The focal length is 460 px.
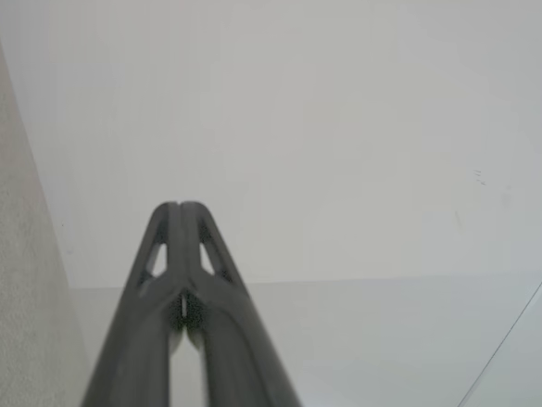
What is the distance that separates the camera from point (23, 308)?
0.356 metres

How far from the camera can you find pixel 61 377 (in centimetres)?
46.4

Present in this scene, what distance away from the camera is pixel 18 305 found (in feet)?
1.140

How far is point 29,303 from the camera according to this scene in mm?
370

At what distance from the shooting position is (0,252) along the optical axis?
311 mm
